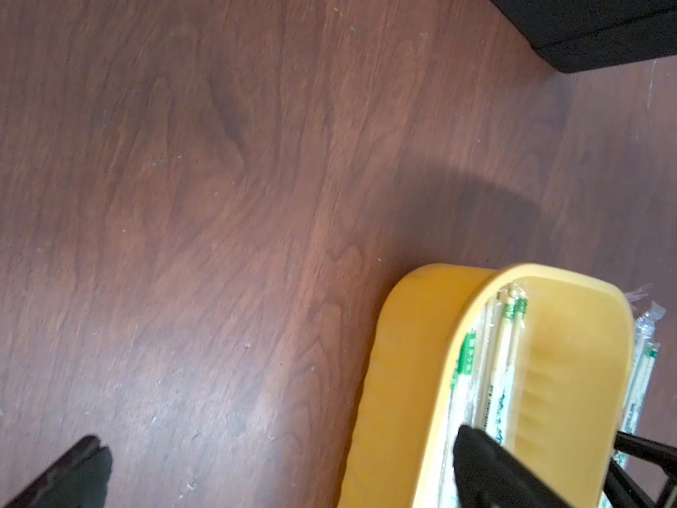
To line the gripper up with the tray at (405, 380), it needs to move 6.1 centimetres right.
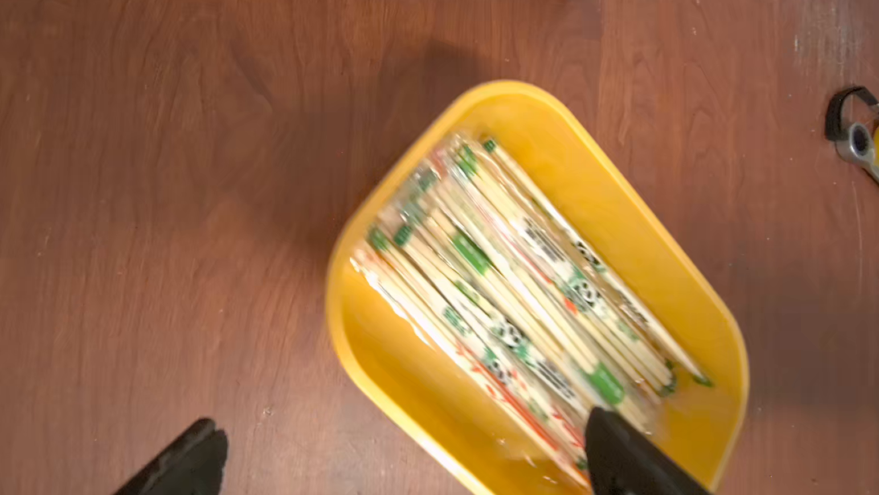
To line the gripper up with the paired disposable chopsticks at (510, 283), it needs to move 6.2 centimetres right.
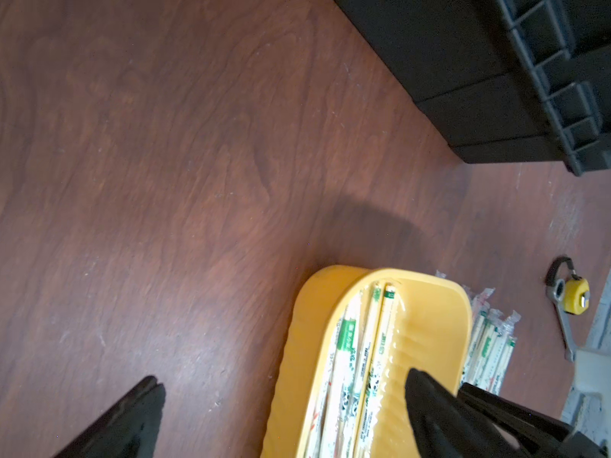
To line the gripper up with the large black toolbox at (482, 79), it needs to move 14.4 centimetres right.
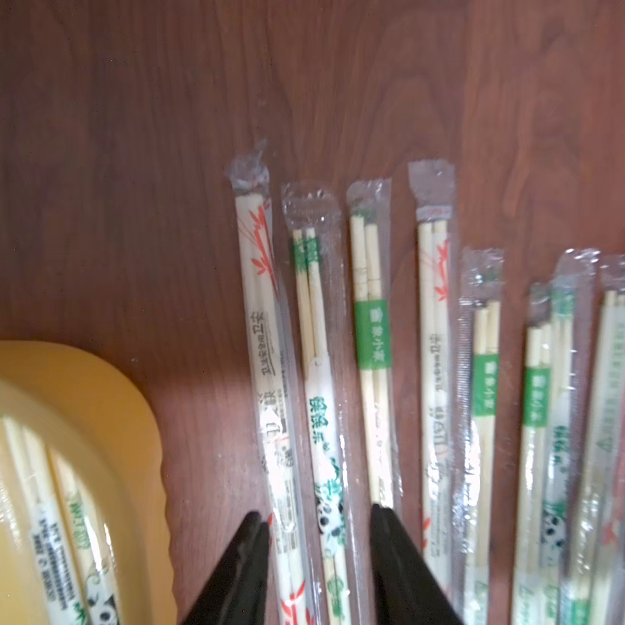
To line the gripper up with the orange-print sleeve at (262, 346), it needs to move 2.5 centimetres left.
